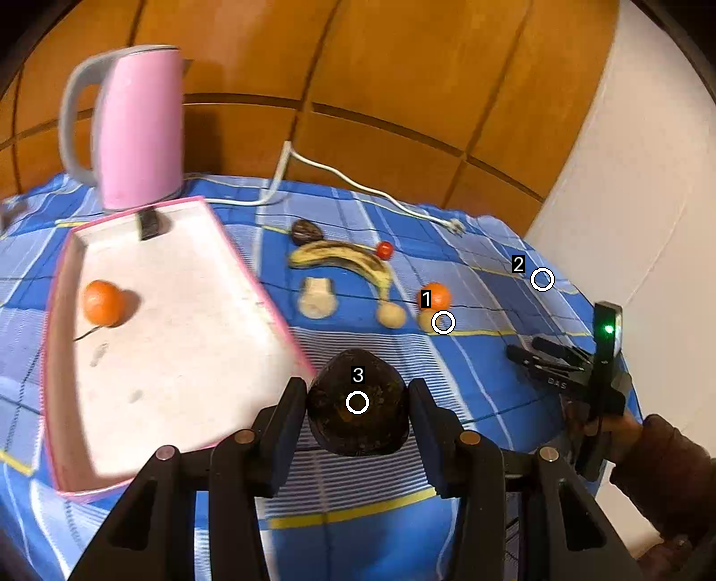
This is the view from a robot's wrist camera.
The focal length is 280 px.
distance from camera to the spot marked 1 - 30.8 cm
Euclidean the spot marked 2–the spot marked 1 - 45.6 cm
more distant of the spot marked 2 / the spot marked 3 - The spot marked 2
